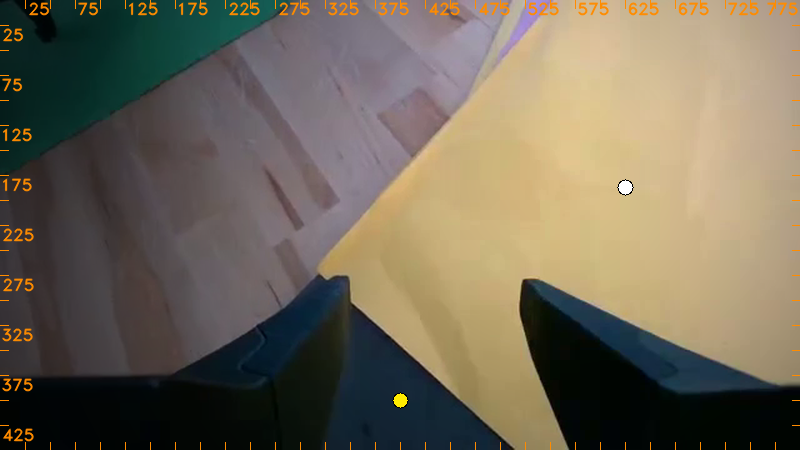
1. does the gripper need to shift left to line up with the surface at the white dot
No.
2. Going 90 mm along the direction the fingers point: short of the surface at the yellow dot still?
No.
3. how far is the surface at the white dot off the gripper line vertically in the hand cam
7 mm up in the wrist view.
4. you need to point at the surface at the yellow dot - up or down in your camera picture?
Go down to aim at the surface at the yellow dot.
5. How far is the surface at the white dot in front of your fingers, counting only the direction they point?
About 84 mm along the axis.
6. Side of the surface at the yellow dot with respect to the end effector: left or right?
It's left for the surface at the yellow dot.
